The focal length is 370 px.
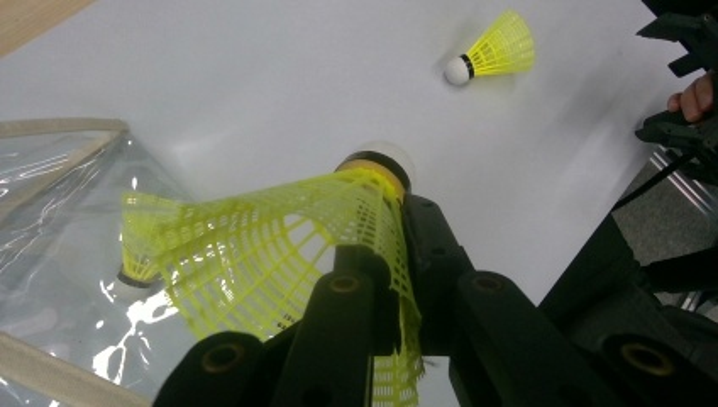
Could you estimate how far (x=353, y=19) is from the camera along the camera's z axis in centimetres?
37.7

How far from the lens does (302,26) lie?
1.195 feet

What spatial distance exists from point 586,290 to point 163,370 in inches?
19.90

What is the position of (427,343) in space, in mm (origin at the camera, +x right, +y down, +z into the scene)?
(15, 30, 78)

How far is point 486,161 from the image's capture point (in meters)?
0.385

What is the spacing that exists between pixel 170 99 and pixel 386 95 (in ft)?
0.667

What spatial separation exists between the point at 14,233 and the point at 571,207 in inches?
20.24

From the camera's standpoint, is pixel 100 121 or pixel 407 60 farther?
pixel 407 60

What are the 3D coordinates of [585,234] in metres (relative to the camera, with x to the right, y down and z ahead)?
(0.245, 0.034, 0.396)

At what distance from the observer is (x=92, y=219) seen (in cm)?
30.1

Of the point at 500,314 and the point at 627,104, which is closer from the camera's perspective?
the point at 500,314

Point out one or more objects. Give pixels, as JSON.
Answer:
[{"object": "held birdie", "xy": [280, 255]}]

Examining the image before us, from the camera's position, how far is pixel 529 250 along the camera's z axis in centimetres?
38.1

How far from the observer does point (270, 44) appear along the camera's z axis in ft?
1.163

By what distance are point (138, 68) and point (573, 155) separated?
1.471 ft

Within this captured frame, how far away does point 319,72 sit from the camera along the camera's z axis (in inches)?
14.22

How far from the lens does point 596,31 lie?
43.9cm

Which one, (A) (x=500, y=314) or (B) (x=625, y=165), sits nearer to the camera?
(A) (x=500, y=314)
